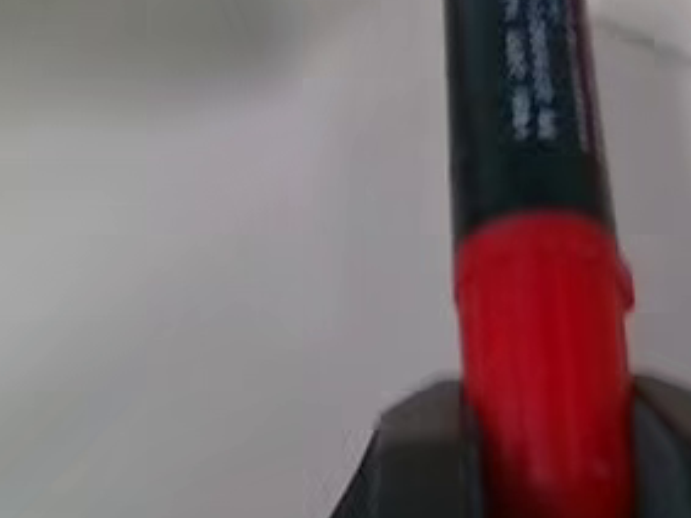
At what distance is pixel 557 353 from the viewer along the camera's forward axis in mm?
89

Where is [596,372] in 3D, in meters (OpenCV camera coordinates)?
(0.024, 0.011, 0.089)

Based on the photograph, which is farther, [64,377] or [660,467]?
[64,377]

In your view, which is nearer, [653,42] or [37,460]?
[37,460]

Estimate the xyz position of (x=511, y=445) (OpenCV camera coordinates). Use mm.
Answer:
(15, 17, 86)

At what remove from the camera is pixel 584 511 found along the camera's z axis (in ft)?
0.268

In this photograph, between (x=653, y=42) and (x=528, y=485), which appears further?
(x=653, y=42)

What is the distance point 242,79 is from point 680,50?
93mm

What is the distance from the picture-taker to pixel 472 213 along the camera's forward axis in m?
0.103

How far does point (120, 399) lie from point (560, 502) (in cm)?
7.1

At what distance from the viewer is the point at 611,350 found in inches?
3.57

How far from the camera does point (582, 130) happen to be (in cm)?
10.7

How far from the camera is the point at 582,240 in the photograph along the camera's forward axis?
9.7cm

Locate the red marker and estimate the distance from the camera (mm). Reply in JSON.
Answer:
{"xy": [521, 59], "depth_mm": 111}

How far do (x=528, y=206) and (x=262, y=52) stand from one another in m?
0.111

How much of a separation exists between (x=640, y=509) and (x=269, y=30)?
148 millimetres

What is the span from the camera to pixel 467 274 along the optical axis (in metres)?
0.099

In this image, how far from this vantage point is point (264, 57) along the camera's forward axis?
0.199 meters
